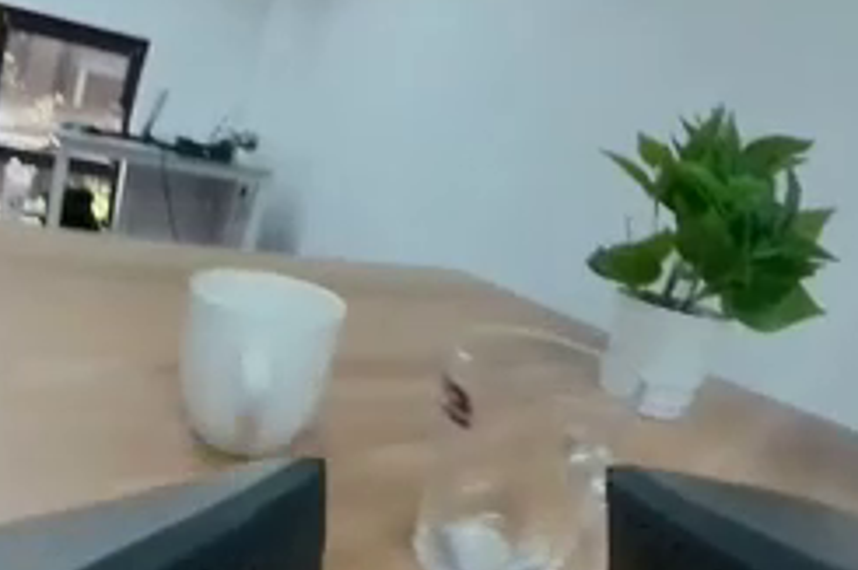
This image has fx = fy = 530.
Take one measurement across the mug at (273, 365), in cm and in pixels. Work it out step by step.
Physical size ≈ 6.9 cm
Endpoints: (183, 356), (326, 371)
Size in the image = √((326 - 183)² + (371 - 356)²) = 144 px
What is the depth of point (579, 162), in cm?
145.6
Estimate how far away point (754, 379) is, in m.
1.00
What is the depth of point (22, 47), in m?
2.54
